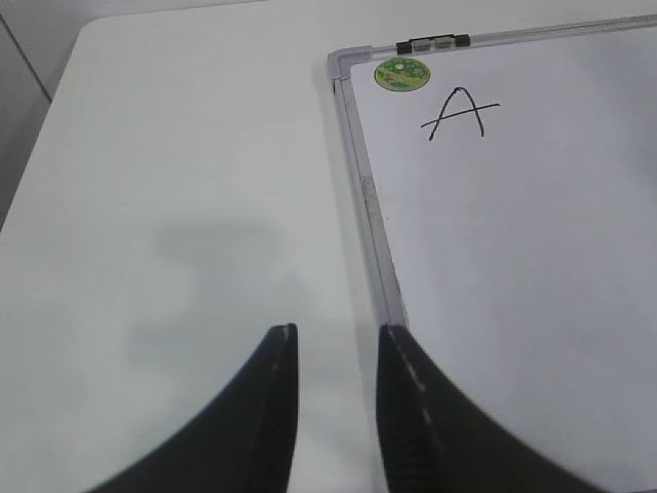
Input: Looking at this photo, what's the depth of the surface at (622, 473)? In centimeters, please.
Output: It's 28.0 cm away.
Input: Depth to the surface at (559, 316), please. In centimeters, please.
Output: Roughly 34.1 cm.
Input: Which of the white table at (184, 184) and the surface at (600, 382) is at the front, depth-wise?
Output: The surface at (600, 382) is nearer.
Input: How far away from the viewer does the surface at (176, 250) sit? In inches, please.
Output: I'd estimate 15.3 in.
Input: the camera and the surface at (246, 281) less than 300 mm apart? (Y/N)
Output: N
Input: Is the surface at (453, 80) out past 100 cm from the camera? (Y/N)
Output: N
